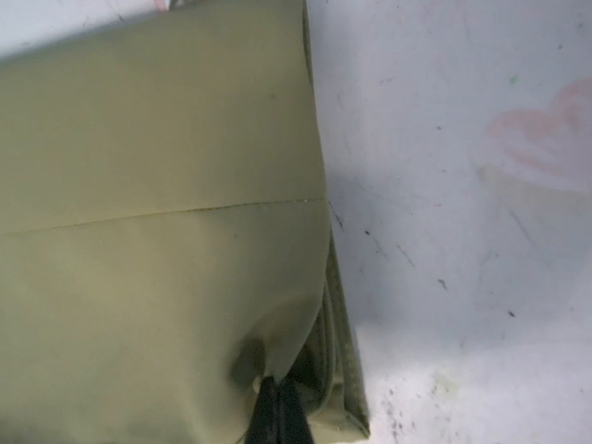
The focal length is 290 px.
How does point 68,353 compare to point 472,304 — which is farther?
point 68,353

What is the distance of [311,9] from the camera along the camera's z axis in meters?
0.11

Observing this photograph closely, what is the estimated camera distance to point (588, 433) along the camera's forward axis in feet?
0.33

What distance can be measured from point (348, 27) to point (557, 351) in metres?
0.13

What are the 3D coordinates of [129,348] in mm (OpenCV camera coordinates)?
(-74, 52, 122)

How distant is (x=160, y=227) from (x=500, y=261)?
0.13 metres

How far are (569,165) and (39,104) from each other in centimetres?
22.0

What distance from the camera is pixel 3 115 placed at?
0.14 metres

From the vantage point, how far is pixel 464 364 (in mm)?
108

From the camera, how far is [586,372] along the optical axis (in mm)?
101

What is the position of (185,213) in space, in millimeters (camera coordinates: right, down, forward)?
(-46, -3, 118)

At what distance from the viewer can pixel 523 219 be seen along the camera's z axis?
0.10 metres

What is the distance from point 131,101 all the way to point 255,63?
0.06 meters

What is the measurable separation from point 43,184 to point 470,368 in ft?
0.64

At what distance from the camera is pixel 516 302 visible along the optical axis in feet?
0.34

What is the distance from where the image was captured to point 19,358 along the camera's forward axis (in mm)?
134

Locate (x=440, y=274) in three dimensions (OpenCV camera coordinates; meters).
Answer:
(0.051, 0.018, 0.109)

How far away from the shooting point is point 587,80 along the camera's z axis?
0.325ft

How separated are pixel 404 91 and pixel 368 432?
0.12 m
